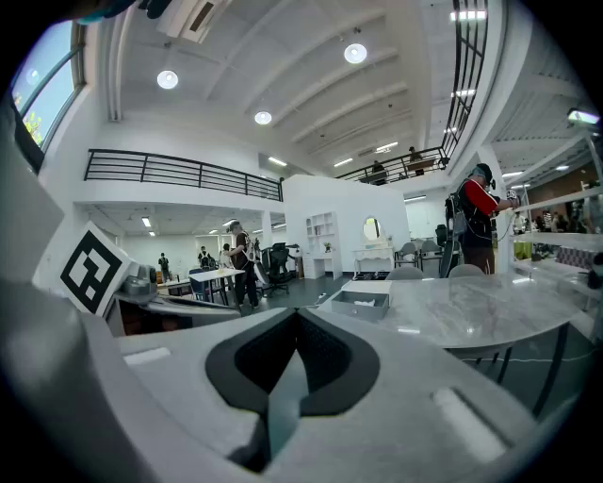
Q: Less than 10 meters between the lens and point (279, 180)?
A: yes
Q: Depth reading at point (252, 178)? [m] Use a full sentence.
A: In camera coordinates, point (252, 178) has a depth of 4.92 meters.
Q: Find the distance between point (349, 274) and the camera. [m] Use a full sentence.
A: Point (349, 274) appears at a camera distance of 3.90 meters.
